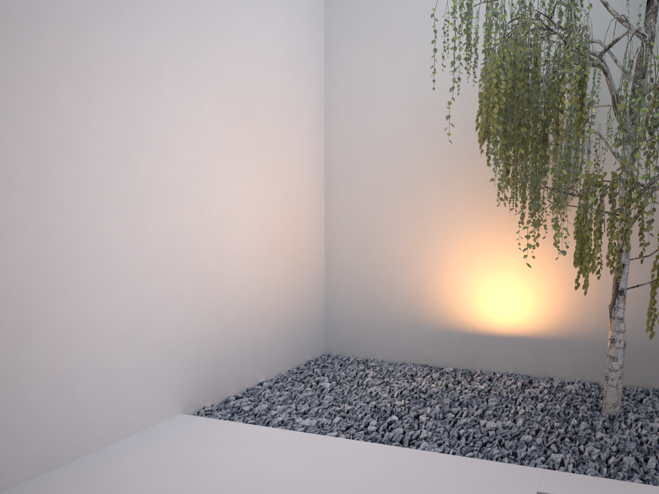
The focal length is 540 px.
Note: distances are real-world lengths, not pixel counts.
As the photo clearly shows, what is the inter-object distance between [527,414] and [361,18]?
10.3 ft

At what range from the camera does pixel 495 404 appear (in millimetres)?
3226

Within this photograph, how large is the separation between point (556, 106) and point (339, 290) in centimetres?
272

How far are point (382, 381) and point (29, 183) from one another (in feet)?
7.46

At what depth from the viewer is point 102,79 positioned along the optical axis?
2980 millimetres

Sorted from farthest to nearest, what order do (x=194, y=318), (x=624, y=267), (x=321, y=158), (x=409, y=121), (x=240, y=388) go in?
(x=321, y=158), (x=409, y=121), (x=240, y=388), (x=194, y=318), (x=624, y=267)

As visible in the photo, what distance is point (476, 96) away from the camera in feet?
12.7

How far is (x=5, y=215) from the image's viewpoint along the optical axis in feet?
8.69

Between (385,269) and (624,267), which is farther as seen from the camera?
(385,269)

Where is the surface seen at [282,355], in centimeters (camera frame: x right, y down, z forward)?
(-32, 80, 419)

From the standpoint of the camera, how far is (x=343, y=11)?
4386 mm

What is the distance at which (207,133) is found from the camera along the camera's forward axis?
3.53m

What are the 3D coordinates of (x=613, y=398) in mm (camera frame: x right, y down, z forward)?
(1673, 903, 2904)

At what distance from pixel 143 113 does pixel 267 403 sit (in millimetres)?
1770

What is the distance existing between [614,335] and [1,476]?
2992 mm

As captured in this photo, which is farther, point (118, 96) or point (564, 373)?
point (564, 373)

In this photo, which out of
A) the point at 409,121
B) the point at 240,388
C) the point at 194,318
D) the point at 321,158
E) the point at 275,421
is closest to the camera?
the point at 275,421

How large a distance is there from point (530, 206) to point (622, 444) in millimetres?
1459

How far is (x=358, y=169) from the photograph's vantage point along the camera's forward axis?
440cm

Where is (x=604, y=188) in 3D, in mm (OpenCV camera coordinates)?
(1179, -268, 2206)

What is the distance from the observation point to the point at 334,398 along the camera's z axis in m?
3.60

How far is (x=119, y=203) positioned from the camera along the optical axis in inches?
121

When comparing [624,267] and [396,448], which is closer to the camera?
[396,448]
